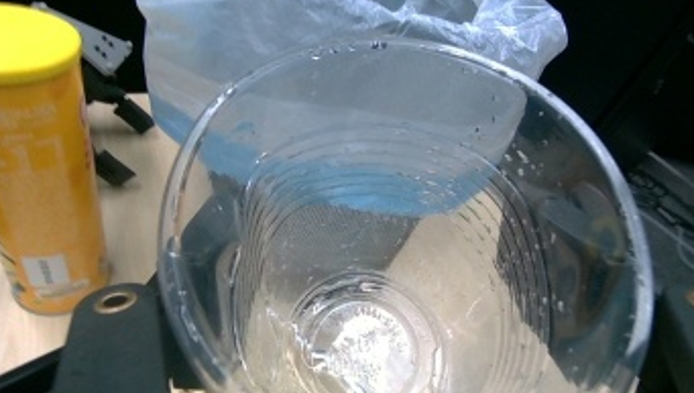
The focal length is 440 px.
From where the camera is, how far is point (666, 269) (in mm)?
1629

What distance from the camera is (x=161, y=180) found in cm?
45.9

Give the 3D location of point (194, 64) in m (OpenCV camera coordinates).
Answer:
(-0.077, -0.067, 0.221)

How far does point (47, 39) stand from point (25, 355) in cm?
22.2

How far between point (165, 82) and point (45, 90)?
57mm

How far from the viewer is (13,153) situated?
228mm

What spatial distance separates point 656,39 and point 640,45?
44 mm

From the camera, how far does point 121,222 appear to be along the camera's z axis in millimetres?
408

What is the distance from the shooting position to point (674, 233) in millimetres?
1819

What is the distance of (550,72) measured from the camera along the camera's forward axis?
1.579 m

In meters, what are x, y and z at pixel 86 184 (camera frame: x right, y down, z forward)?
(-0.165, -0.008, 0.277)

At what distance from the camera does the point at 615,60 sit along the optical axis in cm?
145.0

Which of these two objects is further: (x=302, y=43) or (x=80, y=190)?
(x=80, y=190)

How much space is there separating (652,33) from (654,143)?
2.515ft

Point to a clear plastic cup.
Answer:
(399, 247)

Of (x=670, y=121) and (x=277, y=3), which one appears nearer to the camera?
(x=277, y=3)

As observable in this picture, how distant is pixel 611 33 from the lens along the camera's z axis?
1414 millimetres

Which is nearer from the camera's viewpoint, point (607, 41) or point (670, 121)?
point (607, 41)
